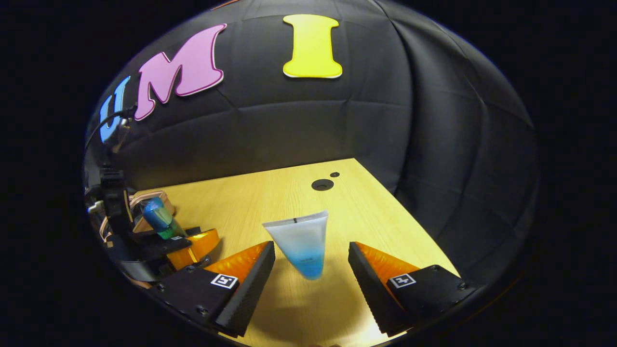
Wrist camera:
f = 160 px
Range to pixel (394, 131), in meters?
It's 0.474 meters away.

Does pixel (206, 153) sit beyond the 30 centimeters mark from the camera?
Yes

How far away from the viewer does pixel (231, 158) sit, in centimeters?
I'd say 43.2 centimeters.

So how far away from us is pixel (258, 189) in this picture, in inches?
It's 15.5 inches away.

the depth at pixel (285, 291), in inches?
It's roughly 5.7 inches from the lens.

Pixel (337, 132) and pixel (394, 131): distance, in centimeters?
They're about 22.2 centimeters apart.

